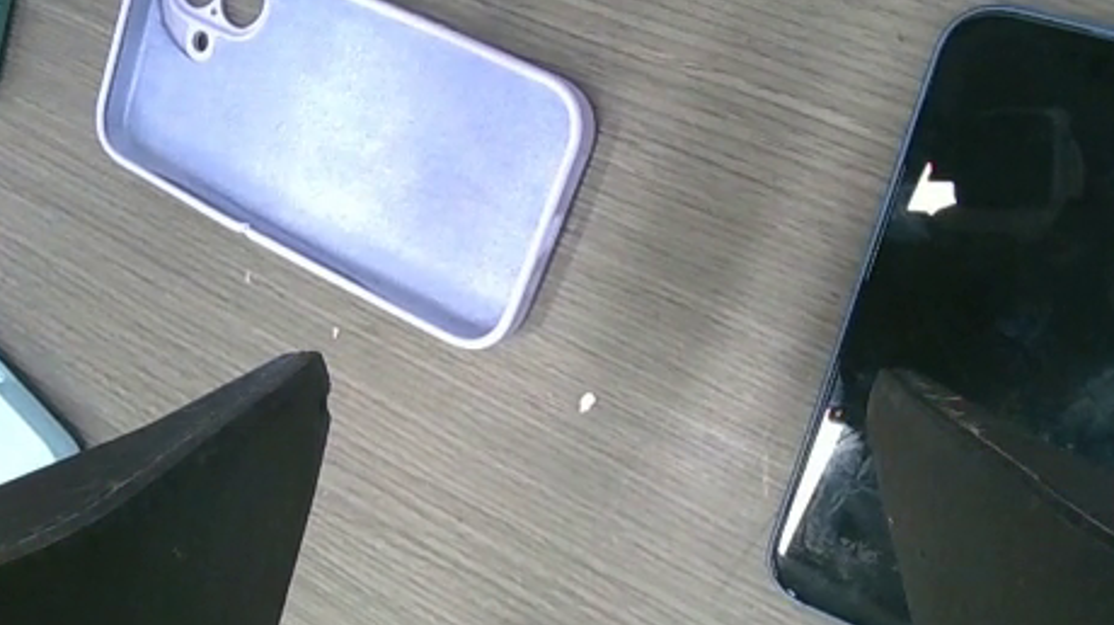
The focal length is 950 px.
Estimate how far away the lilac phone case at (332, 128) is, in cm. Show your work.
Actual size ≈ 7.7 cm
Opposite edges: (278, 253), (387, 5)
Size in the image = √((387 - 278)² + (253 - 5)²) = 271 px
Depth = focal length · actual size / size in the image = 950 · 7.7 / 271 = 27.0 cm
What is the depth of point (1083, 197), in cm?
19.8
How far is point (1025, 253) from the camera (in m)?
0.204
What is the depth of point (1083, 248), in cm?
19.9
